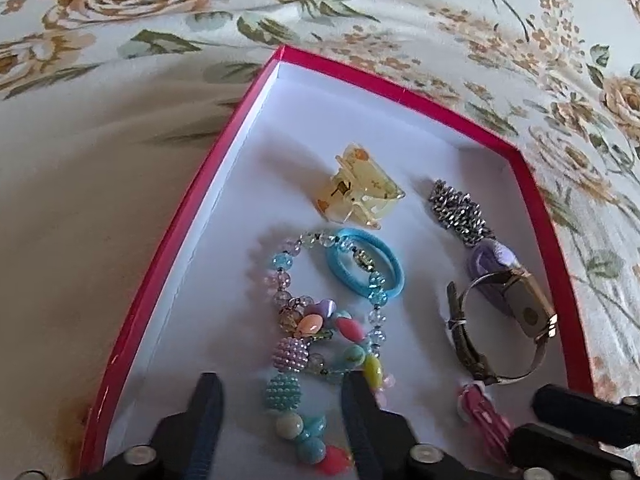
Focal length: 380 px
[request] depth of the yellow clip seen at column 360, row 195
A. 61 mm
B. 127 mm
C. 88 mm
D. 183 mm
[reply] D
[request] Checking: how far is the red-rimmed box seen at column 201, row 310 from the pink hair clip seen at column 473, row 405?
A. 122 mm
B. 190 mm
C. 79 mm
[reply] A
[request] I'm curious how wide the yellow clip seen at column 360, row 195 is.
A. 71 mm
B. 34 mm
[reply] B
